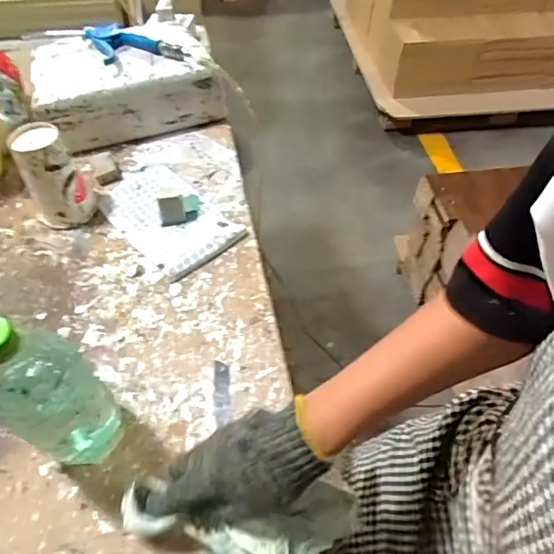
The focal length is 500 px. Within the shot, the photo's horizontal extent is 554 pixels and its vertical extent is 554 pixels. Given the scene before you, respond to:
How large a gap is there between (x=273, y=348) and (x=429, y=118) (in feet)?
6.98

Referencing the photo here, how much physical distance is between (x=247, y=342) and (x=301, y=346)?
0.95 metres

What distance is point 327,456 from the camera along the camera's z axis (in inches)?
14.92

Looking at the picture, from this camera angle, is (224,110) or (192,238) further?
(224,110)

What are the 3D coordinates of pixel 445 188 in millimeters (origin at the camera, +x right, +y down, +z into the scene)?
(432, -227, 1271)

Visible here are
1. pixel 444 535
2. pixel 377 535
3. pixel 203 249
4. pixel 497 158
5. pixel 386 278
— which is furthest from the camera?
pixel 497 158

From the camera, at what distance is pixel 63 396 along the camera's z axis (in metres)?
0.41

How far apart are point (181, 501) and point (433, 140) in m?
2.12

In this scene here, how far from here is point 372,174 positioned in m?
2.15

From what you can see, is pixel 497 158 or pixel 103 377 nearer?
pixel 103 377

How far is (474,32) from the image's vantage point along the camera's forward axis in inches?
88.22

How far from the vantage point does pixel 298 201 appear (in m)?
2.00

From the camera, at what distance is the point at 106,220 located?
0.72m

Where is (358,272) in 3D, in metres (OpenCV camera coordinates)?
(0.276, -0.017, 1.688)

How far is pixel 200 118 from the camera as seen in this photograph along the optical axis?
2.837 ft

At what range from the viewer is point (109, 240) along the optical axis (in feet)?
2.31

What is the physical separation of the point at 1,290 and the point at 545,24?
2523 mm

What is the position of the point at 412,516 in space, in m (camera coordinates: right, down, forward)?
(0.142, 0.251, 0.521)

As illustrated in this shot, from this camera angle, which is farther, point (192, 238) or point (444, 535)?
point (192, 238)

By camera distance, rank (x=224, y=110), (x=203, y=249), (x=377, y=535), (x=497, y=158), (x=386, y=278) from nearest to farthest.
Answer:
(x=377, y=535) → (x=203, y=249) → (x=224, y=110) → (x=386, y=278) → (x=497, y=158)

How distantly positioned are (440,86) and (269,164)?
935 mm

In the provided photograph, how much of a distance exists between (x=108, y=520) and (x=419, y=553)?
12.25 inches

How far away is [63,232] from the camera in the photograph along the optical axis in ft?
2.37
